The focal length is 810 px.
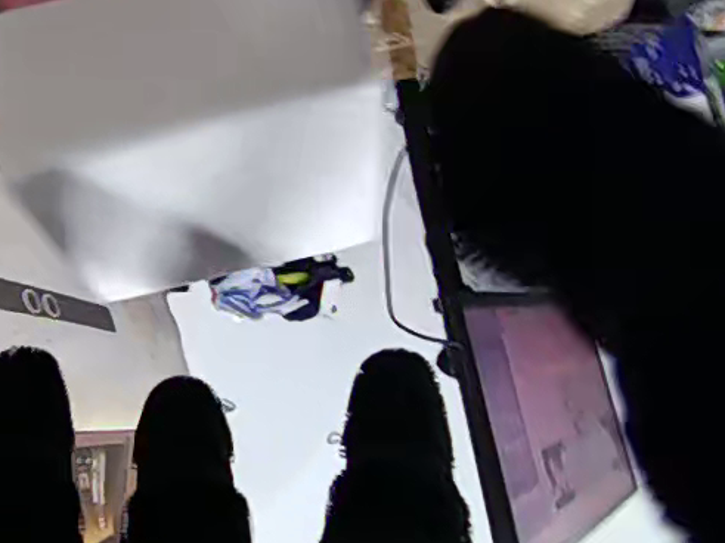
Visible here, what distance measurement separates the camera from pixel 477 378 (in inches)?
31.39

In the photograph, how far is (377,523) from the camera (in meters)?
0.109

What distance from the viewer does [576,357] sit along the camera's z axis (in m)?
1.016

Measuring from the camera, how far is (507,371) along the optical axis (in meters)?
0.853

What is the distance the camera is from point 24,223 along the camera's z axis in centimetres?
80.3
